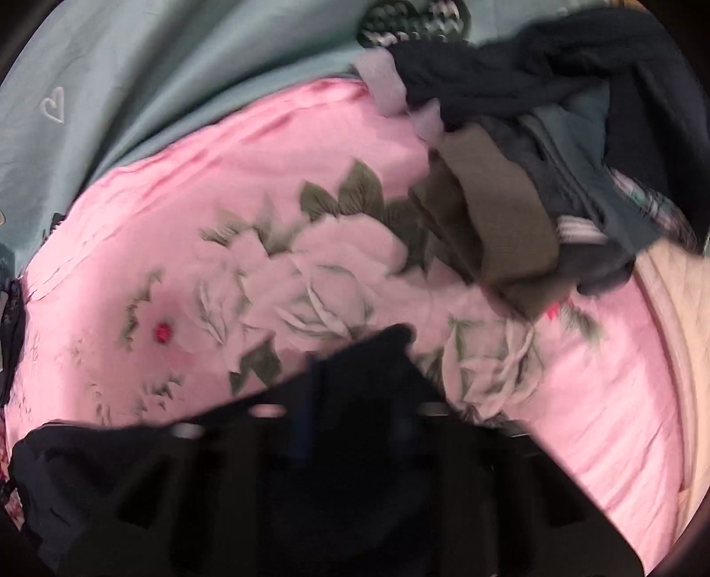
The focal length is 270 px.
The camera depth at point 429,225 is 154 millimeters.
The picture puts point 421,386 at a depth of 121 millimeters.
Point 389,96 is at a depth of 186 millimeters.
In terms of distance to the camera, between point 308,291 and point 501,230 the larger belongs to point 308,291.
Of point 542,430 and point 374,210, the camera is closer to point 542,430.
